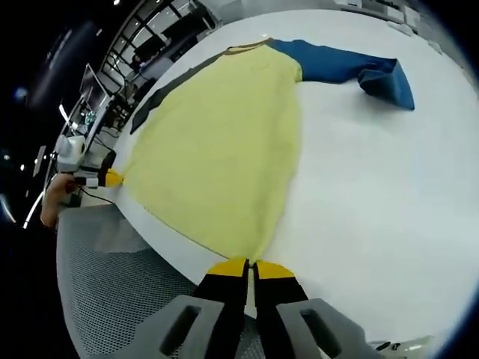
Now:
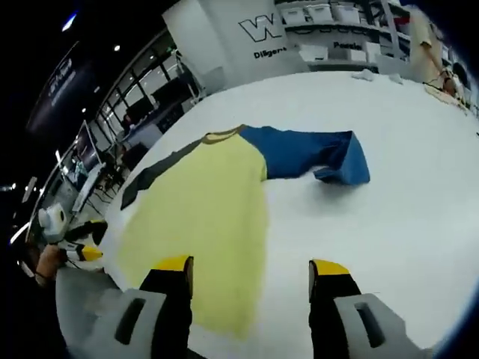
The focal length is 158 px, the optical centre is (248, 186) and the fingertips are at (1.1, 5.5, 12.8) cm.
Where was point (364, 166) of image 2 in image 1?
[409, 92]
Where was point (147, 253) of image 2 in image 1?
[157, 169]
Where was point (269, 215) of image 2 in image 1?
[303, 113]
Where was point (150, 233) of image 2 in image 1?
[160, 146]
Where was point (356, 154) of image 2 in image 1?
[402, 78]
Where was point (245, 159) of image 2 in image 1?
[274, 64]
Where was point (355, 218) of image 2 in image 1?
[402, 137]
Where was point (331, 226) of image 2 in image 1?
[376, 139]
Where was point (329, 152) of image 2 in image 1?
[372, 67]
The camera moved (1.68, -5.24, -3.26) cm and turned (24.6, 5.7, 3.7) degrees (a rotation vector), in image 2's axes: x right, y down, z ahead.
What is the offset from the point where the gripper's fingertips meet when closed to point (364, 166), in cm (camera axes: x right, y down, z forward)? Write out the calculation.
Same point in image 1: (409, 92)
Lens distortion: too large to triangulate
Depth by eye ≈ 19.8 cm
Right of the camera ≈ 18.2 cm
Down from the camera ≈ -3.2 cm
From the fingertips = (right, down, depth) - fingertips = (18.2, -3.2, 19.8) - (1.1, 5.5, 12.8) = (17.1, -8.7, 7.0) cm
Would closing now pinch that exact spot? no
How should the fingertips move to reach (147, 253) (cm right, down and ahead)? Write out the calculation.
Same point in image 1: (157, 169)
Lens distortion: too large to triangulate
Depth by eye ≈ 24.4 cm
Right of the camera ≈ -19.8 cm
Down from the camera ≈ 13.2 cm
From the fingertips = (right, down, depth) - fingertips = (-19.8, 13.2, 24.4) - (1.1, 5.5, 12.8) = (-20.9, 7.7, 11.6) cm
Would closing now pinch that exact spot? no
